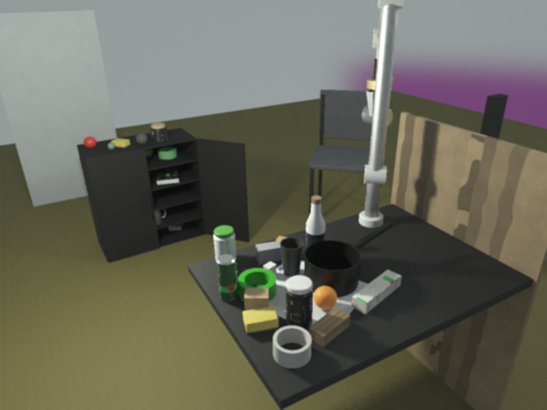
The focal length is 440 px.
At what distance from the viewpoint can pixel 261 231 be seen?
2.94 meters

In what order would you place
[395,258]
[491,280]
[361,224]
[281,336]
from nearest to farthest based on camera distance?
1. [281,336]
2. [491,280]
3. [395,258]
4. [361,224]

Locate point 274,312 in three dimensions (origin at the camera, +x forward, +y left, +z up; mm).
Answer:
(1167, -3, -287)

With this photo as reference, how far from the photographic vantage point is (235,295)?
49.76 inches

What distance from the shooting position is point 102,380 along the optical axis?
1835 millimetres

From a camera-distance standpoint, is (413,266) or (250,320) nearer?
(250,320)

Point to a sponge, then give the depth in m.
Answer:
(261, 320), 1.138 m

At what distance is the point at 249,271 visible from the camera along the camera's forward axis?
1.32 m

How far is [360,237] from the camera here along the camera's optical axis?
1.58 m

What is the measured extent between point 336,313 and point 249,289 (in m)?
0.25

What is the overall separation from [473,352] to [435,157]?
737mm

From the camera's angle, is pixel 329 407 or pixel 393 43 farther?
pixel 329 407

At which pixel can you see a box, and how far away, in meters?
(255,298), 1.180 meters

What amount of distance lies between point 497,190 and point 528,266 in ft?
0.82

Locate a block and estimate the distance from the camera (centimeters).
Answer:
[329, 326], 111.1 centimeters

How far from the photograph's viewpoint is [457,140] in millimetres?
1466

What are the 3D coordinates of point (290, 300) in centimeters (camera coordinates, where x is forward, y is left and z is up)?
(110.9, -4.2, -24.2)

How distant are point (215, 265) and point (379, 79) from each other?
815 mm

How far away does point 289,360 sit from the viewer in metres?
1.03

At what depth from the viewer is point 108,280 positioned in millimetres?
2473
